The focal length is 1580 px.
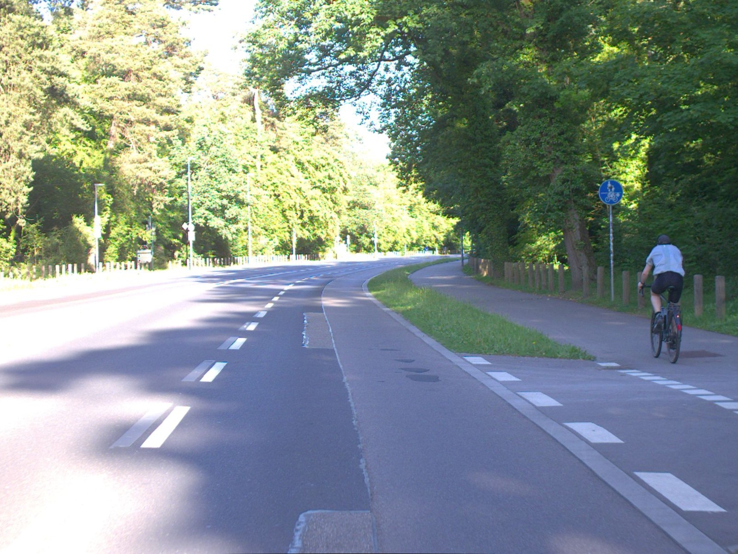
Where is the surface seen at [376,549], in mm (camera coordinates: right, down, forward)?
(39, 1392, 8151)

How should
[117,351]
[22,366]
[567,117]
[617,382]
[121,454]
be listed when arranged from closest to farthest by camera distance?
[121,454], [617,382], [22,366], [117,351], [567,117]

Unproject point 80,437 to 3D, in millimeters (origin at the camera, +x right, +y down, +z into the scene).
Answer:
(-2311, 1278, 12622)

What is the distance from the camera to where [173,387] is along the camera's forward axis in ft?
56.3

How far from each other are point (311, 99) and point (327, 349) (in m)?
39.9

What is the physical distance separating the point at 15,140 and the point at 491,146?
24.3 meters

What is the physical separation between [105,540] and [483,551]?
202 centimetres

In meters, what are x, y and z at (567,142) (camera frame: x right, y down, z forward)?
(5.31, -3.57, 42.43)

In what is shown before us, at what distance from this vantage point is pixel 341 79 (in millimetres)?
61656

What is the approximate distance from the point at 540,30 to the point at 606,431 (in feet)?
101

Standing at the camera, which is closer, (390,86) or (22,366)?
(22,366)

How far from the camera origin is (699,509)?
9.34 m

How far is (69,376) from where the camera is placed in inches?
738

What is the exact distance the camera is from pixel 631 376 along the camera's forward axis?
19.1 metres

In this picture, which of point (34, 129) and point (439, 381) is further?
point (34, 129)

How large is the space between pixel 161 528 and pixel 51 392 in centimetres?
828

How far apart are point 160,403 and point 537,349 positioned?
8763 mm

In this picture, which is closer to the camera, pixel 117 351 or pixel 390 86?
pixel 117 351

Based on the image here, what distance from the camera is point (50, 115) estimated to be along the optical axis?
225ft

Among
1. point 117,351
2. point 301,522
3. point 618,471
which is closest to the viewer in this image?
point 301,522

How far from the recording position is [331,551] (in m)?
7.99

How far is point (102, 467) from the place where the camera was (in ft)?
35.7

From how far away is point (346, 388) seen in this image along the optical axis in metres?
17.3
